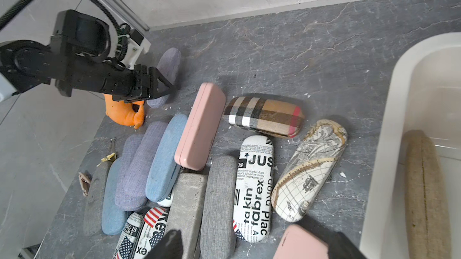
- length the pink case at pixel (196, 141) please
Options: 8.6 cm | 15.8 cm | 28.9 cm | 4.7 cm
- 15.8 cm
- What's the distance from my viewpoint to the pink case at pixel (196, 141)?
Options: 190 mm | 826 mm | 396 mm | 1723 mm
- 396 mm
